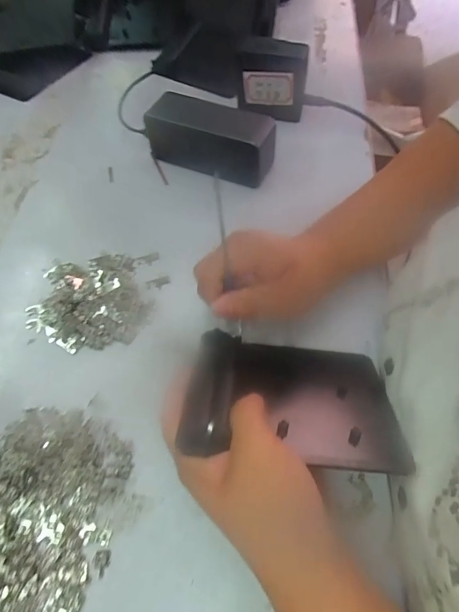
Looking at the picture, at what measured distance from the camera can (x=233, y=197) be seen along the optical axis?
404 millimetres

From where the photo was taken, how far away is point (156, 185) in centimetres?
41.4

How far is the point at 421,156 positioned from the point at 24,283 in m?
0.365

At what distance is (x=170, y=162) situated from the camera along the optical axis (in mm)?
429

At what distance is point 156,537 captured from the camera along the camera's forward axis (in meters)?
0.242

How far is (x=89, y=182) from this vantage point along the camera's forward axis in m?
0.426

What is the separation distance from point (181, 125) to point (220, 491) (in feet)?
1.100

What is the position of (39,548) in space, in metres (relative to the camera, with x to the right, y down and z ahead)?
(-0.119, 0.153, 0.241)

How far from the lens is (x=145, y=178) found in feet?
1.375

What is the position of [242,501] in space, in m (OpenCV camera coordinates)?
(0.007, 0.100, 0.189)

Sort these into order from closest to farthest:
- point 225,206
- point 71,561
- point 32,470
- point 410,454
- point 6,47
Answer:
point 410,454 < point 71,561 < point 32,470 < point 225,206 < point 6,47

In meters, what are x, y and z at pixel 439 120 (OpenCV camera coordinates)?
(0.177, -0.156, 0.312)

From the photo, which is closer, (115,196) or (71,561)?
(71,561)

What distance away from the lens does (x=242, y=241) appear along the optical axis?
25.1cm

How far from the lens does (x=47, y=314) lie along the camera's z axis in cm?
33.3

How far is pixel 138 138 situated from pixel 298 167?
18.3 cm

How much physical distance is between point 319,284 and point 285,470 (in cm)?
14.0

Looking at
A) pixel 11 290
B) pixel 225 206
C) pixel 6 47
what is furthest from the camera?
pixel 6 47

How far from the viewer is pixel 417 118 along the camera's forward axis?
93.4 cm

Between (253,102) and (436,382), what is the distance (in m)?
0.375

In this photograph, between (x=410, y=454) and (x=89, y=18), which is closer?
(x=410, y=454)

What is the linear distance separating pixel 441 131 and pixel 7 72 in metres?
0.537

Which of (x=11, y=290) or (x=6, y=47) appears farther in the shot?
(x=6, y=47)
